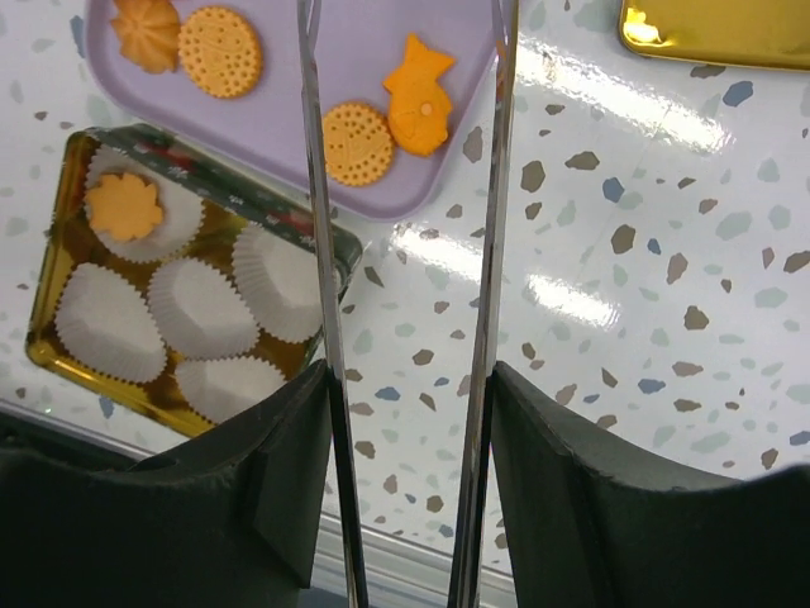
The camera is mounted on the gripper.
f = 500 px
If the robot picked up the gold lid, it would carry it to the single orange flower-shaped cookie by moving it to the left in the frame.
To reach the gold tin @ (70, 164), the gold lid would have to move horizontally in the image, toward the left.
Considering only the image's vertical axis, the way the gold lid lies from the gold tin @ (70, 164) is up.
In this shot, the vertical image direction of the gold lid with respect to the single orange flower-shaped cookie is up.
